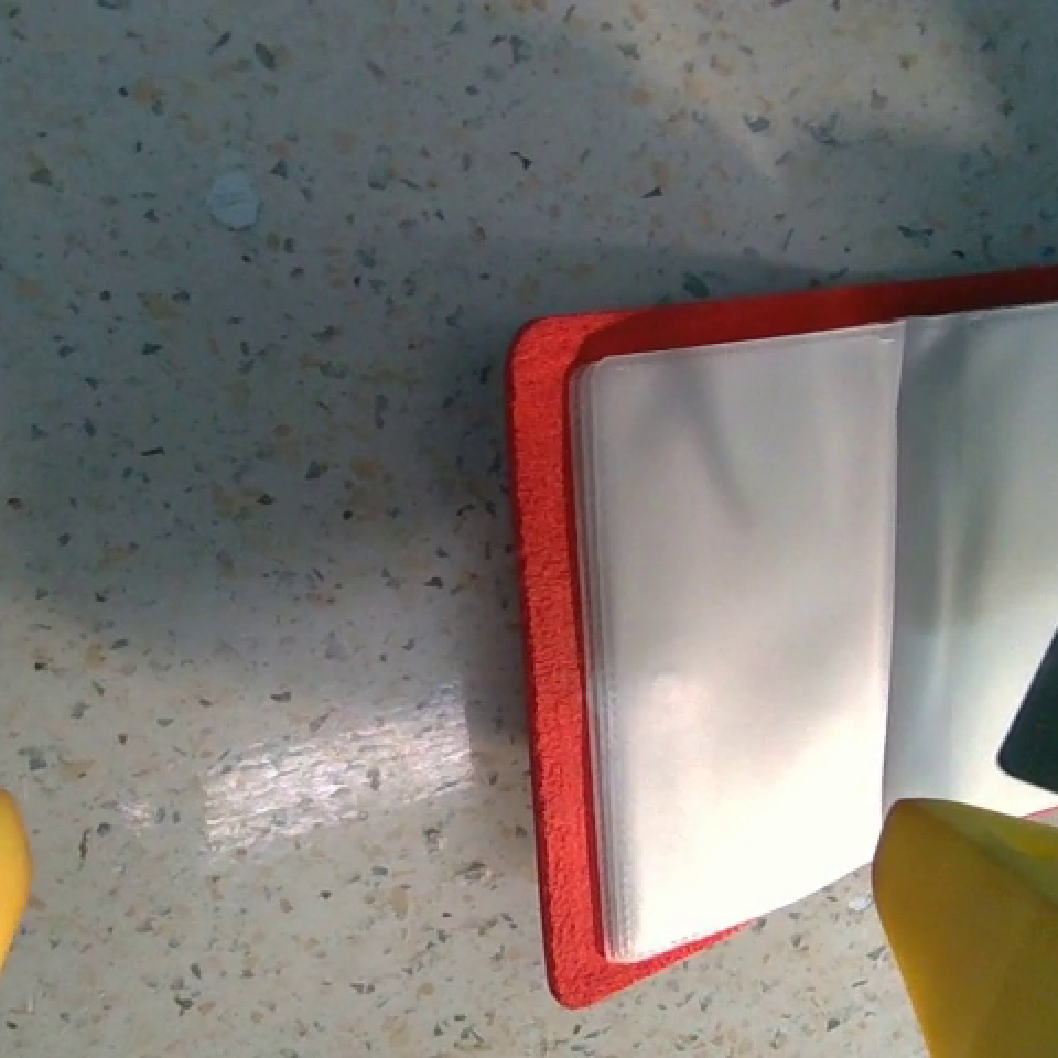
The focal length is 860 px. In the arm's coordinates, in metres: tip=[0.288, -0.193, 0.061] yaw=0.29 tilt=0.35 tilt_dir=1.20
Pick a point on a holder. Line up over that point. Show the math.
Holder: pixel (724, 664)
Going straight down, the gripper lands at: (382, 676)
Error right in the image ≈ 0.051 m
Error up in the image ≈ 0.004 m
Image right, in the arm's axes = (cos(yaw), sin(yaw)) = (cos(0.29), sin(0.29)) = (0.958, 0.286)
Image up, in the arm's axes = (-sin(yaw), cos(yaw)) = (-0.286, 0.958)
Move = error right × image right + error up × image up = 0.051 × (0.958, 0.286) + 0.004 × (-0.286, 0.958) = (0.048, 0.018) m
Target = tip + move = (0.288, -0.193) + (0.048, 0.018) = (0.336, -0.175) m
Length of the move = √(0.048² + 0.018²) = 0.051 m
Already lined up (within 0.02 m)? 0.051 ≥ 0.02, so no
